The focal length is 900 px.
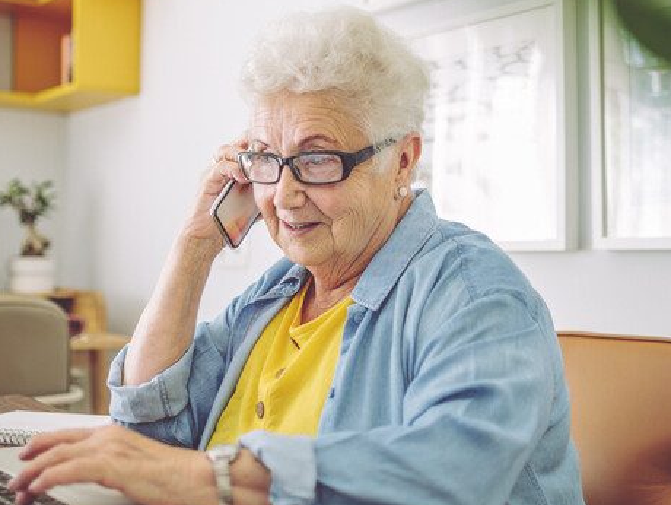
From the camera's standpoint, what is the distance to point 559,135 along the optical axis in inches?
67.6

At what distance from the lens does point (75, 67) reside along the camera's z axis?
327cm

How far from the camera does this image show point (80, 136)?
3844 mm

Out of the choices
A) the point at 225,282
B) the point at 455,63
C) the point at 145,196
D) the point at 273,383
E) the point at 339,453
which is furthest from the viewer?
the point at 145,196

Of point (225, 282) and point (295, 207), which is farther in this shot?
point (225, 282)

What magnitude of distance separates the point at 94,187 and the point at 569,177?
2492 millimetres

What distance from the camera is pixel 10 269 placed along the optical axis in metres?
3.49

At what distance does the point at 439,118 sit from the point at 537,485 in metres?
1.23

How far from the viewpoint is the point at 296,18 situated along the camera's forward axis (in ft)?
4.01

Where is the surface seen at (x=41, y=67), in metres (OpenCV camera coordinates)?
(-1.25, -0.79, 3.85)

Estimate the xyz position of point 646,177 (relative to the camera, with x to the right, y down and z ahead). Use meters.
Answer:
(0.55, -0.13, 1.57)

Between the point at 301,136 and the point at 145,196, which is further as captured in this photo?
the point at 145,196

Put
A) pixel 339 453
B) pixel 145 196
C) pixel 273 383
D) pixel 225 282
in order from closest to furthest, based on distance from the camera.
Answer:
pixel 339 453 → pixel 273 383 → pixel 225 282 → pixel 145 196

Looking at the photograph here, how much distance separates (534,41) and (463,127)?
0.27 m

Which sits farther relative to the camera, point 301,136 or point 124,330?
point 124,330

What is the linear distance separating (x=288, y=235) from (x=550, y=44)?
773 millimetres

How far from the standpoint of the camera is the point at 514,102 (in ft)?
6.06

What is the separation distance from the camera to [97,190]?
372 cm

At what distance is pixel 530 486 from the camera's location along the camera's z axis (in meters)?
0.94

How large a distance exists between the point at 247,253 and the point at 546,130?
1.21 meters

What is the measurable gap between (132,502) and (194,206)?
0.70 metres

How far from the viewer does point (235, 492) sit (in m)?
0.79

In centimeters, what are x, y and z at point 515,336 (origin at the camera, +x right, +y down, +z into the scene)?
(18, 8, 90)
